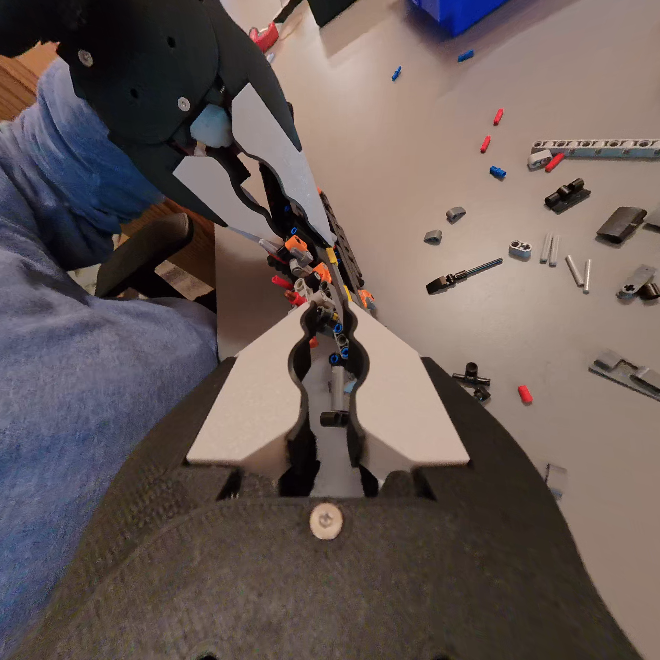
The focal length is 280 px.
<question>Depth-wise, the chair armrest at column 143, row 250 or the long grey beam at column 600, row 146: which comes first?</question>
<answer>the long grey beam</answer>
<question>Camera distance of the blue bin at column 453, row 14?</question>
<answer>approx. 30.9 centimetres</answer>
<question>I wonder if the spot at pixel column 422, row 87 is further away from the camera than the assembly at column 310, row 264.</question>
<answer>yes</answer>
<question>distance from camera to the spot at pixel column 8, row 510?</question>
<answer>approx. 14.9 centimetres</answer>
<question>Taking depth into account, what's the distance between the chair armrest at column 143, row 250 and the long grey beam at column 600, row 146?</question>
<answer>approx. 57.9 centimetres</answer>
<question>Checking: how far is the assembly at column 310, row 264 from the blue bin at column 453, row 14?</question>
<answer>approx. 36.1 centimetres</answer>
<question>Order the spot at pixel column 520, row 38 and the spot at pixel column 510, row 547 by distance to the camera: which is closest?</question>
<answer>the spot at pixel column 510, row 547</answer>
